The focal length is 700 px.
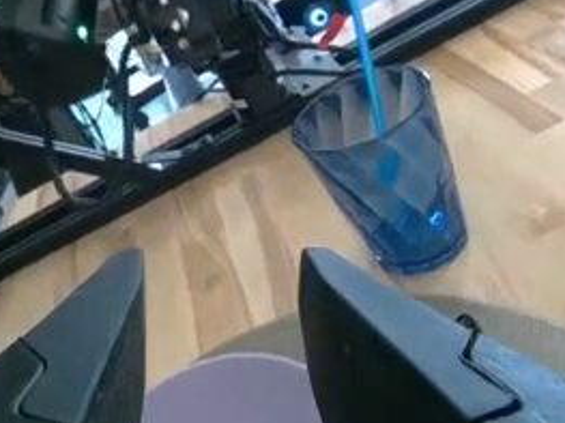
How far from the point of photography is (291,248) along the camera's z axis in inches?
21.67

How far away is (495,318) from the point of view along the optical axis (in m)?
0.420

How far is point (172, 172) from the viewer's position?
70.8 centimetres

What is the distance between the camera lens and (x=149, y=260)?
2.046 feet

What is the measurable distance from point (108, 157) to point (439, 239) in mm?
364

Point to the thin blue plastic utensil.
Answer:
(366, 61)

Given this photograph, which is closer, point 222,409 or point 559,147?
point 222,409

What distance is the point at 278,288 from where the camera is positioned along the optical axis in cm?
52.0

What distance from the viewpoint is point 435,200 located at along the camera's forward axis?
442 mm

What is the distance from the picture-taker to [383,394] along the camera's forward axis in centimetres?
8.1

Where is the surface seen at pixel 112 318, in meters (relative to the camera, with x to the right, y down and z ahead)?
(-0.019, 0.012, 0.079)

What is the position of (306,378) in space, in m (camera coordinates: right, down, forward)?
(0.009, 0.078, 0.338)

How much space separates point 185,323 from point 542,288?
24.6cm

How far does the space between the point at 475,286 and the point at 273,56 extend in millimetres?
339

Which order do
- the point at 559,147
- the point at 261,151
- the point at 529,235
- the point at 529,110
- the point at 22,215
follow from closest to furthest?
the point at 529,235
the point at 559,147
the point at 529,110
the point at 261,151
the point at 22,215

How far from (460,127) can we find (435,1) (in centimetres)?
21.9

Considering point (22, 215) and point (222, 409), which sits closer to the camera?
point (222, 409)

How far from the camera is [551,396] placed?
70 mm
